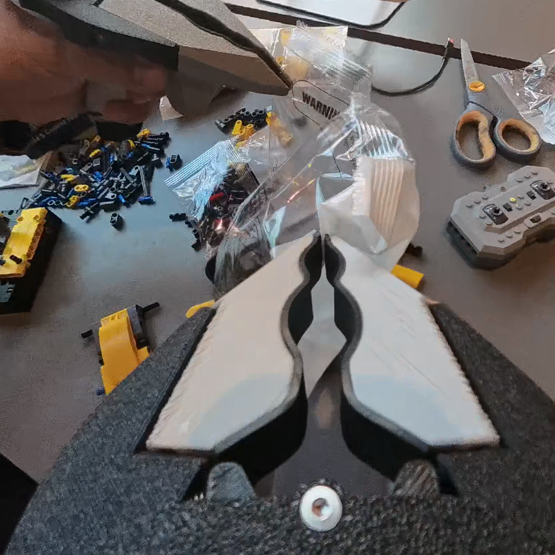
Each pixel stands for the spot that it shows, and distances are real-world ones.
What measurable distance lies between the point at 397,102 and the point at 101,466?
45.0 cm

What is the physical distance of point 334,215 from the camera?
0.470 ft

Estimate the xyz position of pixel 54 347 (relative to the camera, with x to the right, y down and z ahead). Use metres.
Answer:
(-0.191, 0.061, 0.357)

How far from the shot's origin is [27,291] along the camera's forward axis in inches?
14.90

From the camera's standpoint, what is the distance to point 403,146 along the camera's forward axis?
0.495ft

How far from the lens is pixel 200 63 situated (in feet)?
0.68

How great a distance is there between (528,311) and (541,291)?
0.02 metres

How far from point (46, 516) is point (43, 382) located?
1.083 feet

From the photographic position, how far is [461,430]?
0.06 meters

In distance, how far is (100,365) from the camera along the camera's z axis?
1.112 feet

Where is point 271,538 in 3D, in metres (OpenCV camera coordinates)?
(0.000, 0.034, 0.049)

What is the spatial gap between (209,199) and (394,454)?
13.74 inches

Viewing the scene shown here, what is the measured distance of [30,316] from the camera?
0.38 m

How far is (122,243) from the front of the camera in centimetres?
39.7

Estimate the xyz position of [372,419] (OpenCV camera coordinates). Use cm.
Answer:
(1.8, 2.6, 6.7)

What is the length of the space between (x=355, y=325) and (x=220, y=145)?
1.088 ft

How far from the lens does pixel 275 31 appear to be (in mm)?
513
